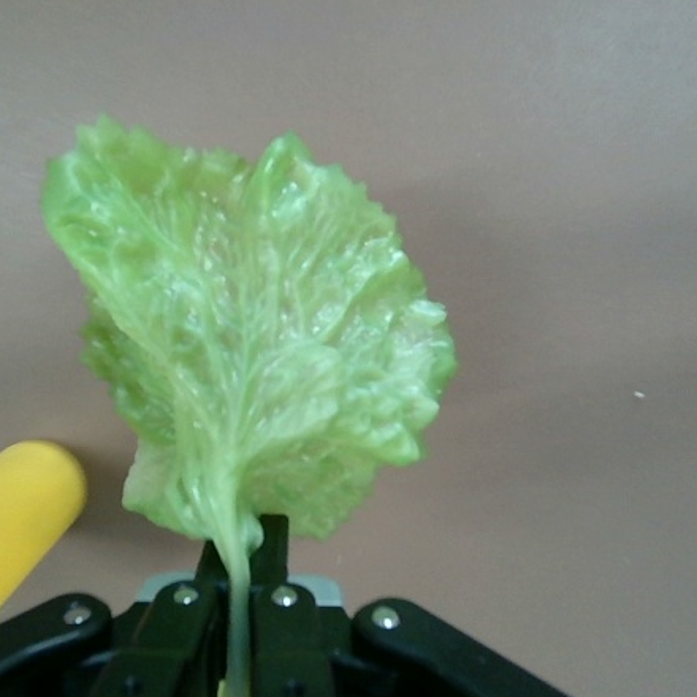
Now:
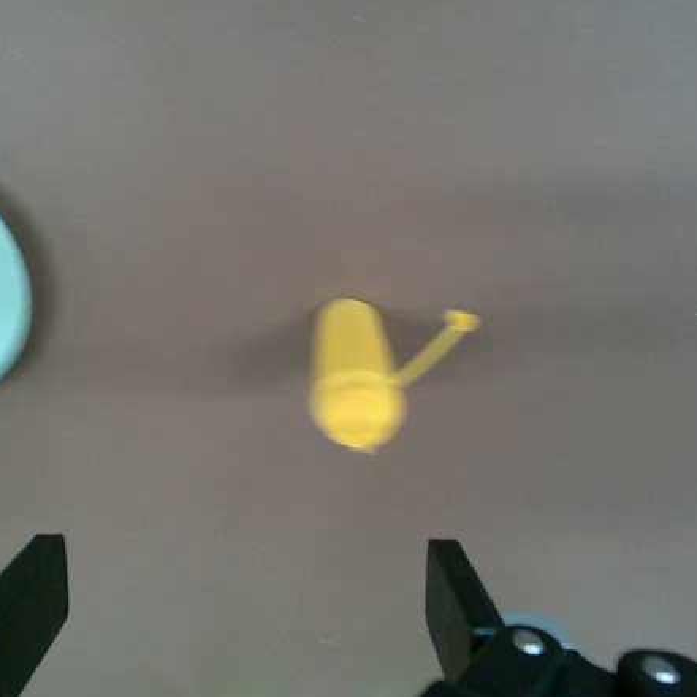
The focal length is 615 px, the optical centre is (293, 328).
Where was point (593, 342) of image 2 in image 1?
[448, 465]
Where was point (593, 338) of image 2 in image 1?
[445, 457]
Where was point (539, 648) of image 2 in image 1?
on the gripper
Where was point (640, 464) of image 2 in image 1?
[599, 668]
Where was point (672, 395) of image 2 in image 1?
[622, 541]
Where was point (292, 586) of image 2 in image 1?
out of view
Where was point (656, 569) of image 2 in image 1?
out of view
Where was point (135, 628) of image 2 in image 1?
out of view
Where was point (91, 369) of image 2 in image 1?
out of view
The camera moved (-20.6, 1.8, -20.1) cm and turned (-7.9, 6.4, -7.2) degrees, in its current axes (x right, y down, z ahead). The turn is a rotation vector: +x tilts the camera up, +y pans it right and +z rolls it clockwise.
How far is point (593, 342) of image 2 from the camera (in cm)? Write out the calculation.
Same point in image 1: (448, 465)
Lens distortion: small
With the camera's turn undone = (448, 465) rotated by (7.9, -6.4, 7.2) degrees = (362, 390)
Disparity in x = 362 − 593 = -231 px
Pixels from centre = 362 − 293 = 69 px
Depth = (focal length × move right − pixels from centre × move ahead) ÷ disparity = (615 × (-20.6) − 69 × (-20.1)) ÷ (-231) = (-12669 − (-1386.9)) ÷ (-231) = -11282.1 ÷ (-231) = 48.8 cm
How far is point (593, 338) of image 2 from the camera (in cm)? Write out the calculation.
Same point in image 1: (445, 457)
Lens distortion: small
With the camera's turn undone = (445, 457) rotated by (7.9, -6.4, 7.2) degrees = (360, 382)
Disparity in x = 360 − 593 = -233 px
Pixels from centre = 360 − 293 = 67 px
Depth = (focal length × move right − pixels from centre × move ahead) ÷ disparity = (615 × (-20.6) − 67 × (-20.1)) ÷ (-233) = (-12669 − (-1346.7)) ÷ (-233) = -11322.3 ÷ (-233) = 48.6 cm
